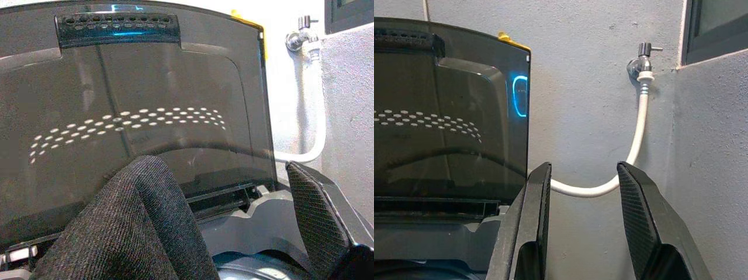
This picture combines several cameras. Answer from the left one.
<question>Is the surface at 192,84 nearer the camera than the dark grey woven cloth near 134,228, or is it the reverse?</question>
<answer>The dark grey woven cloth near 134,228.</answer>
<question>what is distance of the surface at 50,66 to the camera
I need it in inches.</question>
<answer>Depth: 11.1 inches.</answer>
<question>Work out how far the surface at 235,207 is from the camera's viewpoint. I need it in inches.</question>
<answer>Somewhere near 14.9 inches.</answer>
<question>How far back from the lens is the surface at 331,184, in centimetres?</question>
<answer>About 8.3 centimetres from the camera.</answer>
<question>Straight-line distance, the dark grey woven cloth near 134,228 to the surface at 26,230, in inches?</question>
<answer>Roughly 12.3 inches in a straight line.</answer>
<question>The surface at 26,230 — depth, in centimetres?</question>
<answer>Approximately 29.8 centimetres.</answer>
